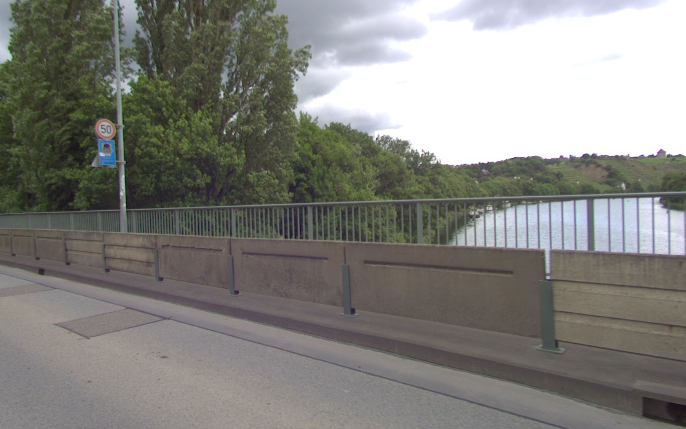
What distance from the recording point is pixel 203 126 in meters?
24.5

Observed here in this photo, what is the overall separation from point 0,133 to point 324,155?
31.1 metres

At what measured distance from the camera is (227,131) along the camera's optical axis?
92.0 feet

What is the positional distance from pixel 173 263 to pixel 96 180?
20.2 m

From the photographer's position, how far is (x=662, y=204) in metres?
5.62

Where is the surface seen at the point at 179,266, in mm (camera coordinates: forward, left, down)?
(7207, 2701, 823)

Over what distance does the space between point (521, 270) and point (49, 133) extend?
28678 mm

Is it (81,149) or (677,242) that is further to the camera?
(81,149)

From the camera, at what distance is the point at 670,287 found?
11.1ft

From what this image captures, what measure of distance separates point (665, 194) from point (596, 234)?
33.7 inches

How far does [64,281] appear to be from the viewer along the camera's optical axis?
9.38m

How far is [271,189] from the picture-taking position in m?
28.0

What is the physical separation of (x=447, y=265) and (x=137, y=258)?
611 centimetres

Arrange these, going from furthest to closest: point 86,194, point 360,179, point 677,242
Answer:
point 360,179 > point 86,194 > point 677,242

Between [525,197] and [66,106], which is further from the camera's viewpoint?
[66,106]

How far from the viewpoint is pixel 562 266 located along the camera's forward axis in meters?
3.78

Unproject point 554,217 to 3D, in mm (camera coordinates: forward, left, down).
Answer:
(6279, -2844, 30)

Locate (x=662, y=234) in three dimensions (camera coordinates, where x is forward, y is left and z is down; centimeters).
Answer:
(562, -378, 22)

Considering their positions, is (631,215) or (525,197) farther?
(525,197)

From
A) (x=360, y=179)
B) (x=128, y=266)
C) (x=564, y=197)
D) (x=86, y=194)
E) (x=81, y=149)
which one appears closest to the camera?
(x=564, y=197)

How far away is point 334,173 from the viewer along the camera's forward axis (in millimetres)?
50809

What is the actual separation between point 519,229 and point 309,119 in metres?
54.2

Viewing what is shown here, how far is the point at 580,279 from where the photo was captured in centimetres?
372
